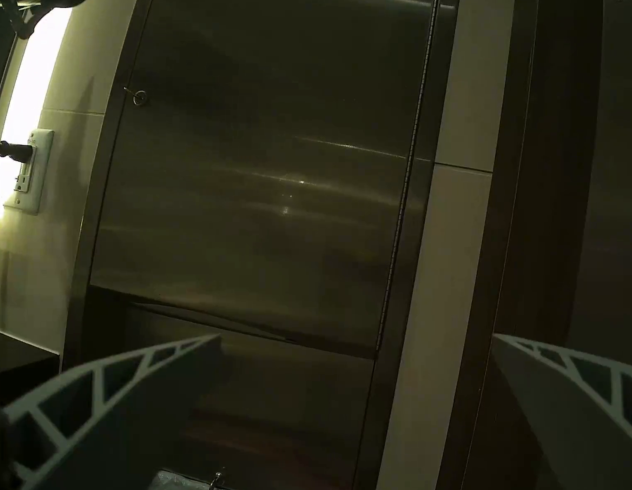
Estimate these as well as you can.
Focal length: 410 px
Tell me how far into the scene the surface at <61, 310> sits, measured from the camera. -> 56.1 cm
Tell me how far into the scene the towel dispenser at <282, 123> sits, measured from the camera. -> 46.9 cm
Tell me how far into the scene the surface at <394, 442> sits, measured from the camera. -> 46.3 cm
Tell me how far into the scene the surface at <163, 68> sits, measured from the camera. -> 52.7 cm
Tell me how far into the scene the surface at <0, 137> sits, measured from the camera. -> 56.6 cm
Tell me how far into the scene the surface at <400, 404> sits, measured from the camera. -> 45.9 cm
